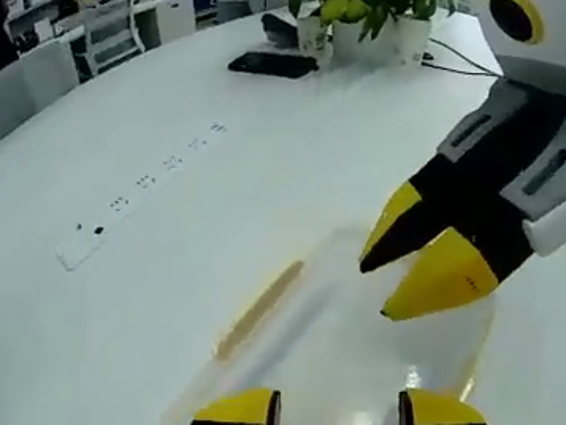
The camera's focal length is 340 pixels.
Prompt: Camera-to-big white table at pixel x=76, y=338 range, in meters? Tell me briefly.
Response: Somewhere near 0.230 m.

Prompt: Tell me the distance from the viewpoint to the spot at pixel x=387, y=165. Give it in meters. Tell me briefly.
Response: 0.355 m from the camera.

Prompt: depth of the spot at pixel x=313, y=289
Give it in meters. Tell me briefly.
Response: Depth: 0.249 m.

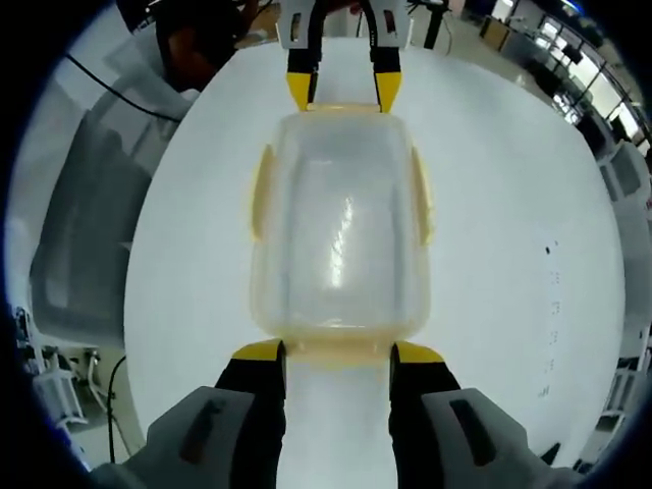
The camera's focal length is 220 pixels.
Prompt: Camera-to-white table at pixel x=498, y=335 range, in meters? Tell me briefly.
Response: Somewhere near 0.168 m.

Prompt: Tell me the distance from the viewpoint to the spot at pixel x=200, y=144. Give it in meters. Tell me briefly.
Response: 0.238 m from the camera.

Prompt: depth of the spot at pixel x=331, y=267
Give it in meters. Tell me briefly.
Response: Depth: 0.175 m.

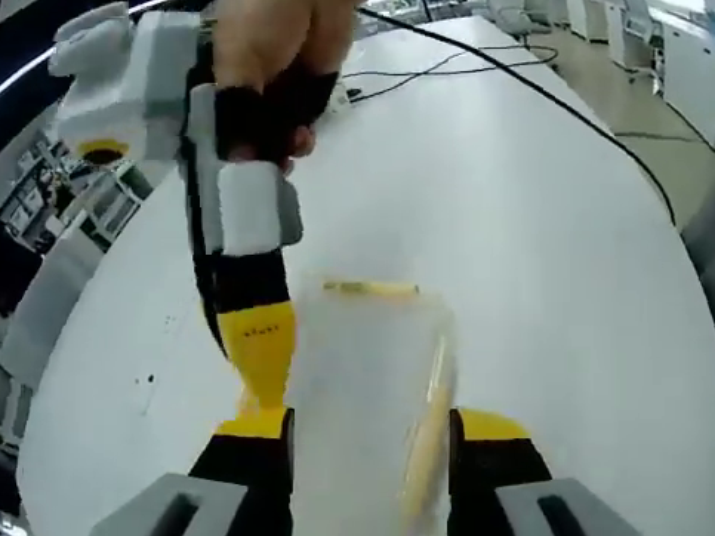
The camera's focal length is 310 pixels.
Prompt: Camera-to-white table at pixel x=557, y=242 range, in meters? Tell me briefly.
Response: Somewhere near 0.235 m.

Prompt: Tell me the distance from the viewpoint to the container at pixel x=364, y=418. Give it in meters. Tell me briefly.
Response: 0.206 m from the camera.

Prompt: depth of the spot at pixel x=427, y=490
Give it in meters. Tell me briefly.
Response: Depth: 0.158 m.

